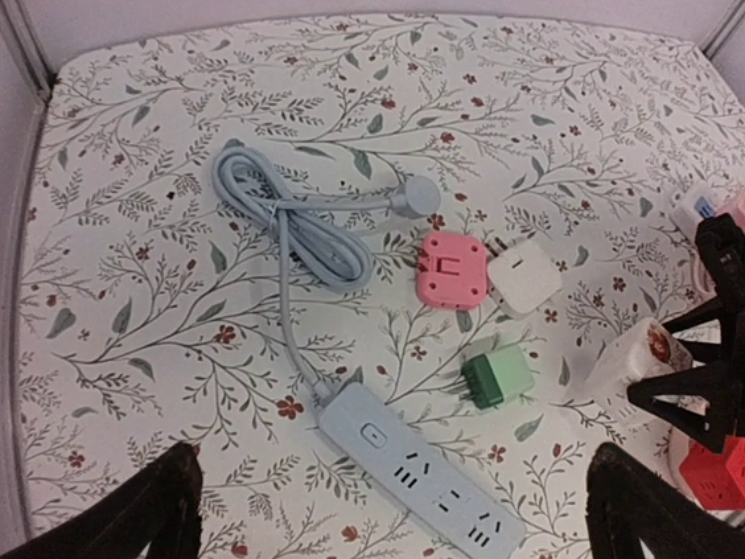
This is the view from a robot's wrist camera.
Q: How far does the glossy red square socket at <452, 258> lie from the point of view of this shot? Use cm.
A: 37.7 centimeters
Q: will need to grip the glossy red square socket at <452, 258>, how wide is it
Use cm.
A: 5.8 centimeters
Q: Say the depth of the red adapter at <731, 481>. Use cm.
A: 25.1 centimeters
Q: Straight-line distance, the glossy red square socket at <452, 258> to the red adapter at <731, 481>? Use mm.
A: 305 millimeters
